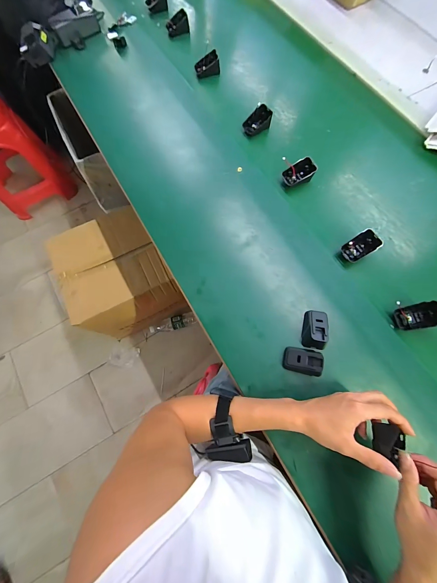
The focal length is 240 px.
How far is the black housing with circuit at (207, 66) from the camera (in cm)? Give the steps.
Edge pixels: (212, 49), (219, 75)
Actual size ≈ 7.2 cm
Apparent size = √((219 − 212)² + (75 − 49)²) = 27 px
Distance from the camera = focal length × actual size ÷ apparent size = 240 × 7.2 ÷ 27 = 64.0 cm
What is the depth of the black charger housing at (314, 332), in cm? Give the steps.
Edge pixels: (314, 310), (315, 349)
Actual size ≈ 7.0 cm
Apparent size = √((315 − 314)² + (349 − 310)²) = 39 px
Distance from the camera = focal length × actual size ÷ apparent size = 240 × 7.0 ÷ 39 = 43.1 cm
